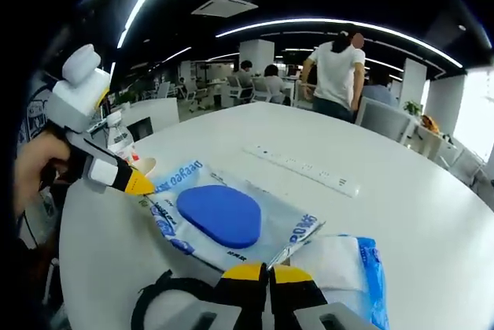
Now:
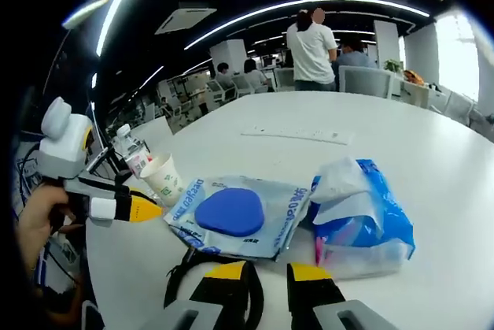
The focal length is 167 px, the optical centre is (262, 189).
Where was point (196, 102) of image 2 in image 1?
[211, 92]
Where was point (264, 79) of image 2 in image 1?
[283, 88]
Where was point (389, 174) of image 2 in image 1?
[386, 246]
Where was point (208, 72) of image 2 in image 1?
[232, 65]
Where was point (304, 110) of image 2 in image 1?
[316, 138]
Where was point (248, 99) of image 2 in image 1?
[262, 107]
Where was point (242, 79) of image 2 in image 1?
[262, 82]
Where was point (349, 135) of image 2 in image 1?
[357, 185]
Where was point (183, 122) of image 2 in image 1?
[194, 108]
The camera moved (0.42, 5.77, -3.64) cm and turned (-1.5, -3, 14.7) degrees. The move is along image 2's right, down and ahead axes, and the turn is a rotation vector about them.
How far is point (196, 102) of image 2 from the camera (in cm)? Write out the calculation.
Match in image 1: (211, 92)
Lens distortion: too large to triangulate
Estimated depth ~ 380.9 cm
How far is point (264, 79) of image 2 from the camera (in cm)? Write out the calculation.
Match in image 1: (283, 88)
Lens distortion: too large to triangulate
Estimated depth ~ 250.6 cm
